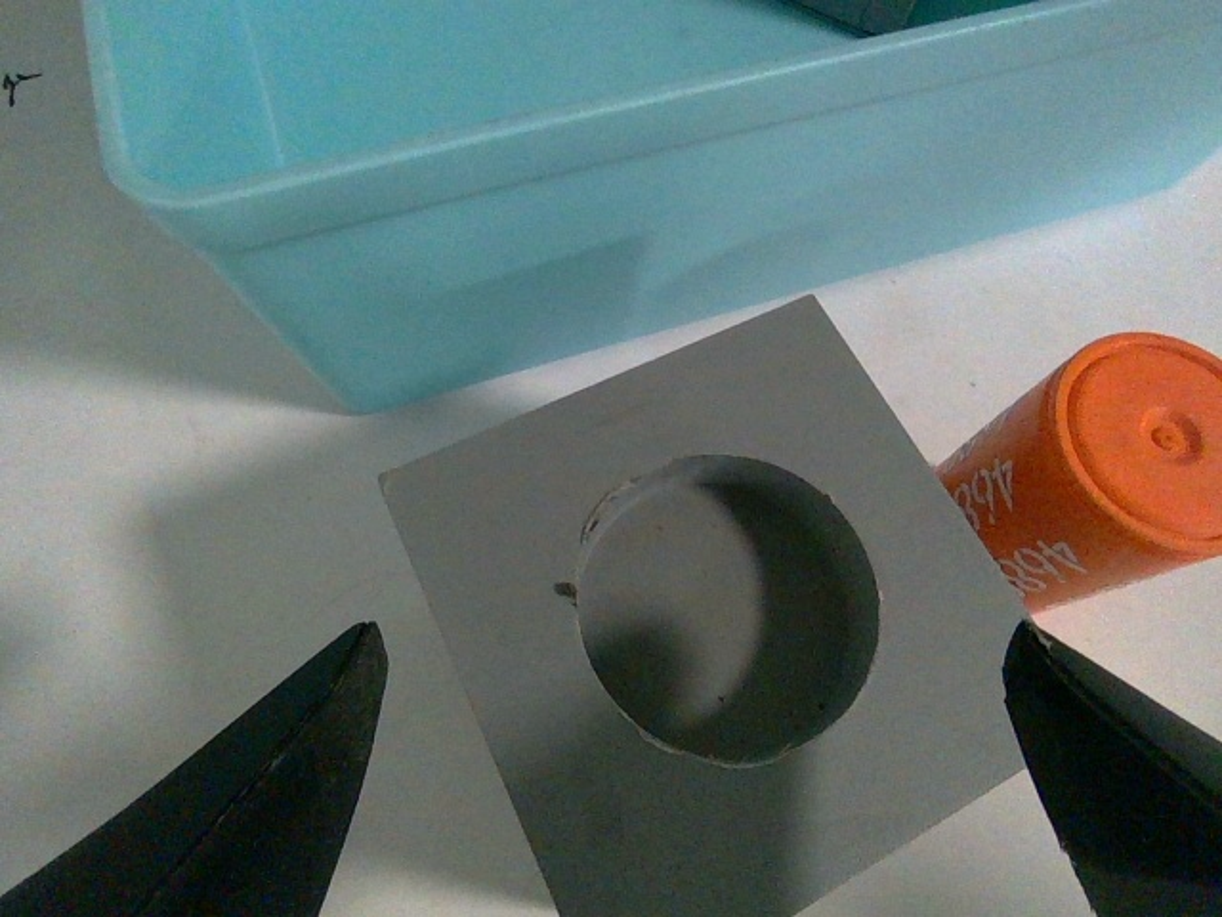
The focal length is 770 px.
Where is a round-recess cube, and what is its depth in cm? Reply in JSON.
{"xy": [841, 447], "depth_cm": 13.5}
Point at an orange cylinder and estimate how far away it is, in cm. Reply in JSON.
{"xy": [1100, 469], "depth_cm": 13.7}
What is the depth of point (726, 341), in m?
0.142
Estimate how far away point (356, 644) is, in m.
0.092
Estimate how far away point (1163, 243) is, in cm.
25.4
